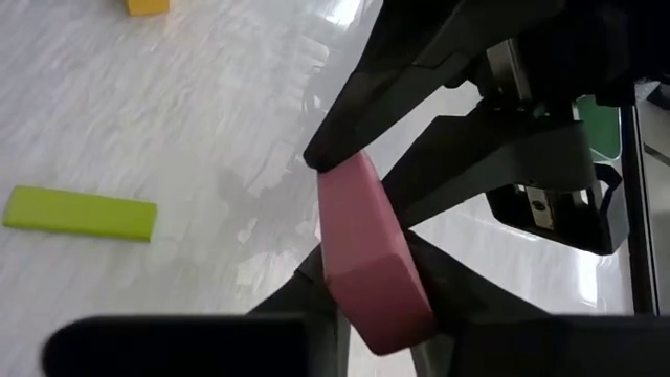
From the camera, how far is the surface at x=383, y=363 in cm? Just the number.
28.0
Compute the depth of the surface at x=81, y=272 in camera coordinates. Use cm. Just the number.
21.0
How far back from the lens is the surface at x=392, y=264 in cm? Just the number.
6.2
Please tell me the depth of the surface at x=24, y=19 as seen from the camera. Use cm. Just the number.
22.9
please estimate depth for the surface at x=347, y=287
Use cm. Just the number.
6.3
Compute the depth of the surface at x=270, y=203 in camera coordinates. Use cm. Just the number.
27.2
So how far is the surface at x=347, y=287 from the surface at x=392, y=264 in cm? Just the number.
0.9
If I drew a straight line from the surface at x=24, y=19 to the surface at x=81, y=272, how long would it be in cm? Just the number.
17.7
